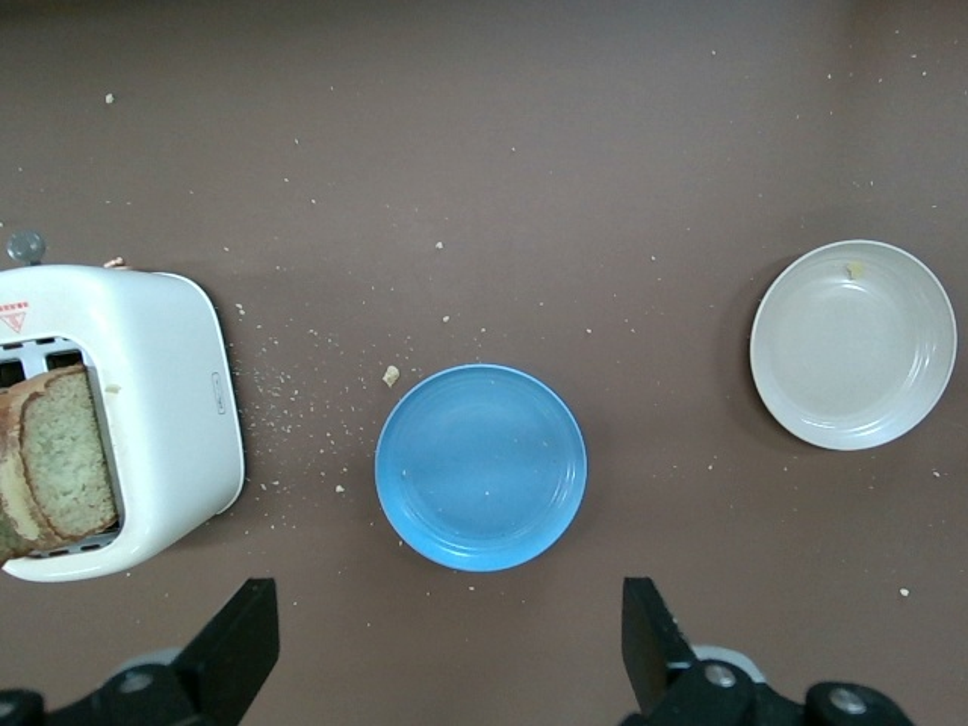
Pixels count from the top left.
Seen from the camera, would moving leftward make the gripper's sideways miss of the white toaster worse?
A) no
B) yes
A) no
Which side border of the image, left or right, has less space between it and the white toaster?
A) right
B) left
B) left
